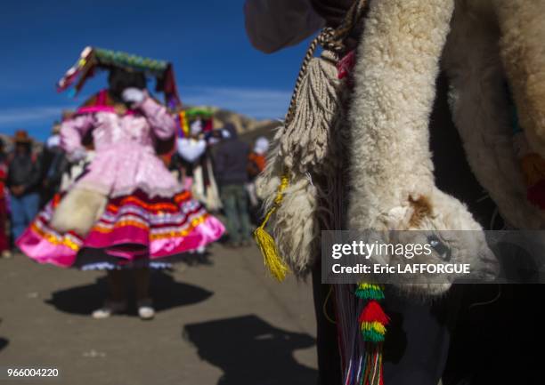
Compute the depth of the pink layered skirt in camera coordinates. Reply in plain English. Close to 4.73 m.
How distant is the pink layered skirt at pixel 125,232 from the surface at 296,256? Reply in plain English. About 2.17 m.
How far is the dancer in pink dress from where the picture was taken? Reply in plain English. That's 4.83 m.
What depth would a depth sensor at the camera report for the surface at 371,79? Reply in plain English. That's 2.59 m.
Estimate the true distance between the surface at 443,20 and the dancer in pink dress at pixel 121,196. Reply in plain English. About 2.76 m.
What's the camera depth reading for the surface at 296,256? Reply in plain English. Roughly 2.78 m.
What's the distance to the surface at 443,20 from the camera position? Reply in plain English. That's 2.56 m.
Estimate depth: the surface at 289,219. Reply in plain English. Close to 2.77 m.
